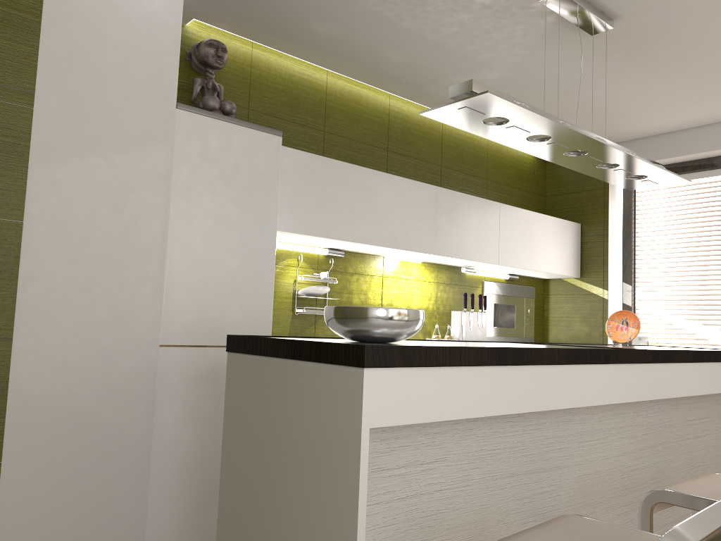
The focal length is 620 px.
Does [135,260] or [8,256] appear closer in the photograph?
[8,256]

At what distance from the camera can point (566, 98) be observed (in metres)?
3.95

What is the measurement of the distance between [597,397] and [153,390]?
1.69 meters

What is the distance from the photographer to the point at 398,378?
155 centimetres

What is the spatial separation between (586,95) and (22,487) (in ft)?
11.8

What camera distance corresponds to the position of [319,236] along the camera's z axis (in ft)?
10.7

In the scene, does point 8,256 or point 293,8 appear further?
point 293,8

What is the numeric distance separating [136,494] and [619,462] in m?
2.00

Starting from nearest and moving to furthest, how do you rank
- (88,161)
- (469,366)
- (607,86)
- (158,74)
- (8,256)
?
(469,366) → (8,256) → (88,161) → (158,74) → (607,86)

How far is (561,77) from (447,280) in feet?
5.01

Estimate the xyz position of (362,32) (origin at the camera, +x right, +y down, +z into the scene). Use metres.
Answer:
(0.01, -1.21, 3.18)

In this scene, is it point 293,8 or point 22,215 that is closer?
point 22,215

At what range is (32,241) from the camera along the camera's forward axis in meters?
2.24

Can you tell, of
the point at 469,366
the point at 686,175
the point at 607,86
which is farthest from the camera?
the point at 686,175

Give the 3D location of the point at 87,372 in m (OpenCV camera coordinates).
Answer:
(-1.03, 0.39, 2.35)

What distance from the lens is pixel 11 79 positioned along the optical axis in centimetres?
222

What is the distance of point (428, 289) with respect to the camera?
4.28m

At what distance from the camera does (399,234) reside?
12.0ft

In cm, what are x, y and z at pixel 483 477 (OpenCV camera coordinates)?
(41, 69, 206)

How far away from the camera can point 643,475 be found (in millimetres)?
2799

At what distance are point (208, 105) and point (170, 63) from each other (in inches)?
13.7

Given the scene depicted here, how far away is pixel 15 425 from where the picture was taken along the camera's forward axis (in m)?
2.19

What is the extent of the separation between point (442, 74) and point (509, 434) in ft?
7.47
